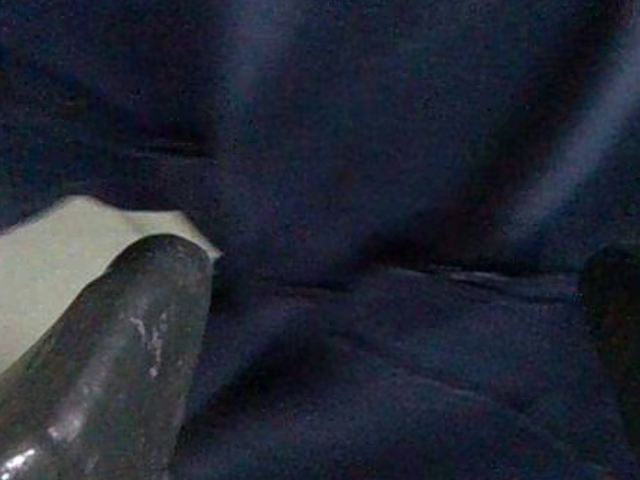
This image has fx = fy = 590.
Prompt: Is the spot at x=406, y=239 farther from the camera than the spot at x=535, y=41, or is it the other way around?
Response: the spot at x=406, y=239

Prompt: What's the depth to the spot at x=159, y=285, in mm?
Response: roughly 77 mm

Prompt: Find how much deeper the spot at x=473, y=44 is than the spot at x=119, y=409 in this image. Measure in mm.
Response: roughly 35 mm

Prompt: What distance separates the spot at x=107, y=317 from the camera, in mm?
Response: roughly 69 mm

Prompt: From this vantage point, how far off is the spot at x=341, y=148, in mm?
Response: roughly 113 mm

